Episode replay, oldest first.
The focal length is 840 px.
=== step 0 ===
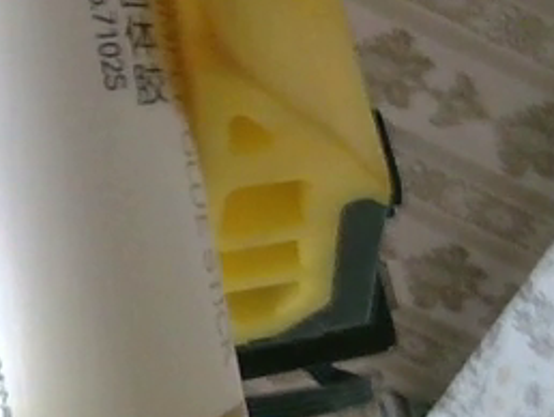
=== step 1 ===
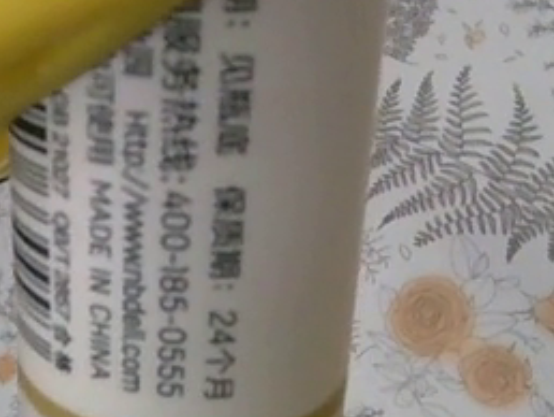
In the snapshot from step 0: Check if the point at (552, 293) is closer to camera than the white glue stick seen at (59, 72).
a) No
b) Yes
a)
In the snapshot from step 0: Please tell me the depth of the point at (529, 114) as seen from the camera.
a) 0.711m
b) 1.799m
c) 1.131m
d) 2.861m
a)
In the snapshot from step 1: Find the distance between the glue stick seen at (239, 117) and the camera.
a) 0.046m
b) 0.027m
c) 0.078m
a)
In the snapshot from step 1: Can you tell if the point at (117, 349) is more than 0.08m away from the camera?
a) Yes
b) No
b)
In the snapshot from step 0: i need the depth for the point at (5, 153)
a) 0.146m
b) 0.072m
b)
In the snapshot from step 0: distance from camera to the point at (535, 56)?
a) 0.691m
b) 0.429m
a)
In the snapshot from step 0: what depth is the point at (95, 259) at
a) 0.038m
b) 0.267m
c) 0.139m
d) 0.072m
d)
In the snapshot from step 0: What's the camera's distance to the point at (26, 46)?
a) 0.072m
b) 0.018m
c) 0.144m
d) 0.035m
a)
